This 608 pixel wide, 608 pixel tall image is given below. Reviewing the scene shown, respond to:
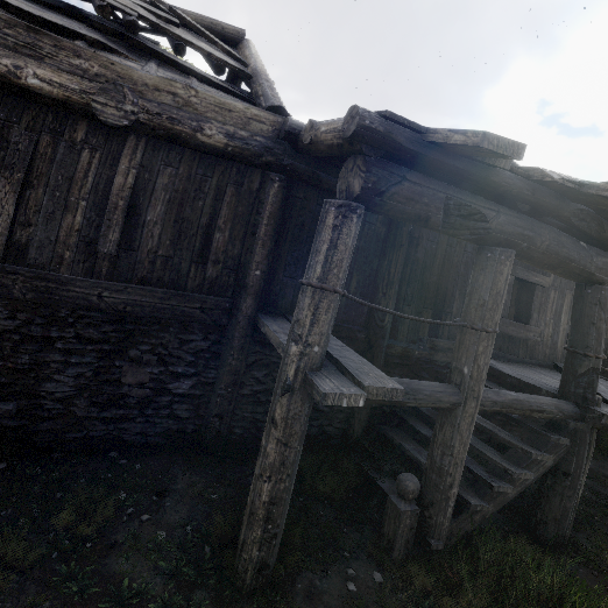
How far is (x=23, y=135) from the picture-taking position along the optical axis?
4292 mm

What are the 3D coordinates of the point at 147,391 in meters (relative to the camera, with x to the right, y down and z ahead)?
(-2.25, 1.25, 5.33)

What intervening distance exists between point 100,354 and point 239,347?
6.30 ft

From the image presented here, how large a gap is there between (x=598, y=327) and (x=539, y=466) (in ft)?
7.17

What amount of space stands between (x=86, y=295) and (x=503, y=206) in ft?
17.7

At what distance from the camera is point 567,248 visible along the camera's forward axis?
5.07 metres

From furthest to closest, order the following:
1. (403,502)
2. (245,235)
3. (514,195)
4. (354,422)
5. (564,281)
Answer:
(564,281), (354,422), (245,235), (403,502), (514,195)

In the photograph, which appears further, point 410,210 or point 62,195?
point 62,195

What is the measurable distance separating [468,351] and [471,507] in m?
1.98

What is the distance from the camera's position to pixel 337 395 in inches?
137

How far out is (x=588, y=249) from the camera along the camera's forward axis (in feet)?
17.6

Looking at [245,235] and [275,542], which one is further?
[245,235]

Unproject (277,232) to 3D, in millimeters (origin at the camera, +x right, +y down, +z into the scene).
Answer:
(-419, -1133, 5769)

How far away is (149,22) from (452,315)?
739 cm

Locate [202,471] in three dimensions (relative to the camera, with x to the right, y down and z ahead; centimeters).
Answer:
(-147, 238, 541)

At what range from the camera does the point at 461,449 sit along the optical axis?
476 cm

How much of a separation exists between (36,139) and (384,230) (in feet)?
17.2

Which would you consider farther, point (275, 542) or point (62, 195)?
point (62, 195)

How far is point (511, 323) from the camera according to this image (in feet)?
26.7

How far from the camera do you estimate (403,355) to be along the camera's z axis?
7.07 meters

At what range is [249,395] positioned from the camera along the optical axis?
6.02 metres

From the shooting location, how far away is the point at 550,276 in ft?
28.1

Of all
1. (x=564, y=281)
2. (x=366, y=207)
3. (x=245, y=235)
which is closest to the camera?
(x=366, y=207)
